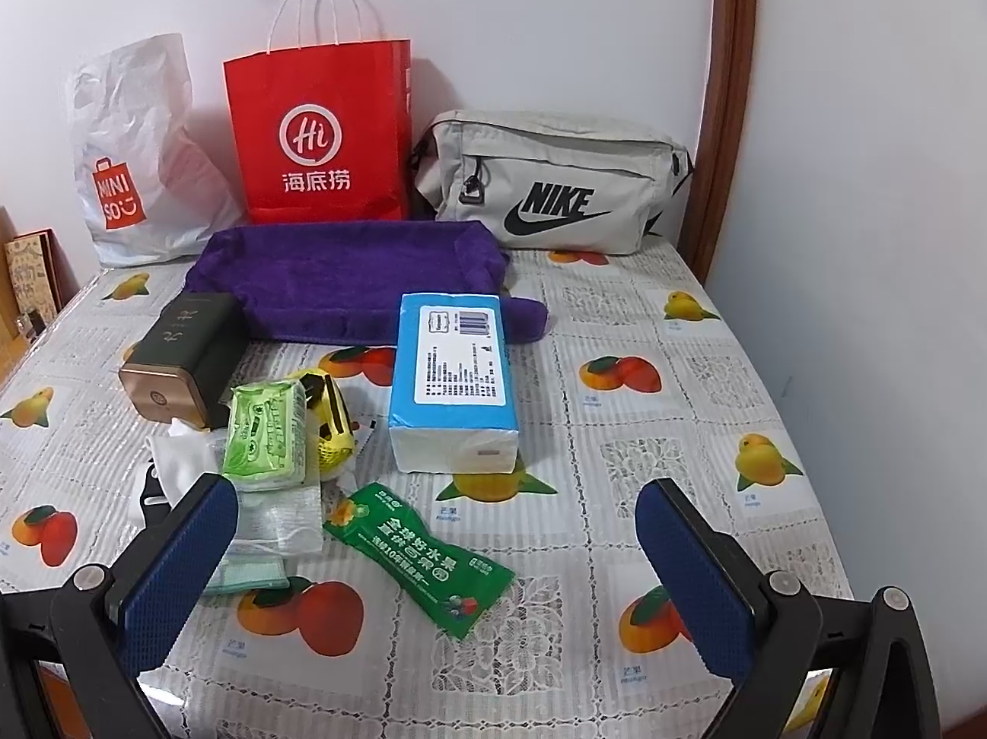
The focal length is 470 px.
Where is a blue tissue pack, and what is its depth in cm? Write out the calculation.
Location: (450, 395)
Edges: (392, 382), (510, 384)
Size in the image = √((510 - 392)² + (384 - 382)²) = 118 px
Real size ≈ 8.5 cm
Depth = focal length · real size / size in the image = 470 · 8.5 / 118 = 33.9 cm
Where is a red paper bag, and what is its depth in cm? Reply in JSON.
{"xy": [319, 117], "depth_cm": 53.0}
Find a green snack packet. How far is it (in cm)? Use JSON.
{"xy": [455, 584], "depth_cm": 26.7}
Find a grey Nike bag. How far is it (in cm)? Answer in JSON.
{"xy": [543, 179], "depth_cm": 56.0}
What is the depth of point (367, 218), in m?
0.62
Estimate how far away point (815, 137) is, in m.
0.41
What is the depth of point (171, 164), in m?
0.51
